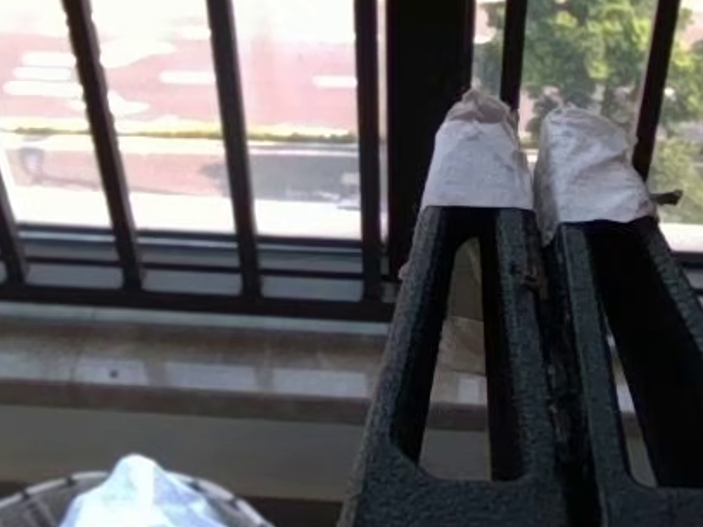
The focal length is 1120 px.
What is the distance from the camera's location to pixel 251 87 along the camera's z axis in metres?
1.075

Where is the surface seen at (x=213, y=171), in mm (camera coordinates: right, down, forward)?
(-137, -93, 1154)

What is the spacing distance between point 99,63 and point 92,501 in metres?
0.383

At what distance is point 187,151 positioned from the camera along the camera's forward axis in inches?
44.74

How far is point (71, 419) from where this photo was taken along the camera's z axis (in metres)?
1.253

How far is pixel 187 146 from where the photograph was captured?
1.132 meters

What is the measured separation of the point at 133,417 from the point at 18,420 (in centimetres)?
13.2

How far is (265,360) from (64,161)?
289 mm

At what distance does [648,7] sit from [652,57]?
43mm

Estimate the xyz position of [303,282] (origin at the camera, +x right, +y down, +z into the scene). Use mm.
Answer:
(-48, 19, 1203)

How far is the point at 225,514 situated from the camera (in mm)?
1009

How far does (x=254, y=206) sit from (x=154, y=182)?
10.5 cm

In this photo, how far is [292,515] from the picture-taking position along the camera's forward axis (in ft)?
4.472

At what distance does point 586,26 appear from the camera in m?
0.969

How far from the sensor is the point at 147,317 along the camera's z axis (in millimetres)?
1252

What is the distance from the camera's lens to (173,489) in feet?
3.244

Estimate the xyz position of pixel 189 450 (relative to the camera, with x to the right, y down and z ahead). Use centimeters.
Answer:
(-17.6, 20.4, 127.9)

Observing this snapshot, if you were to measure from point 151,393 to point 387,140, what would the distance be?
368mm
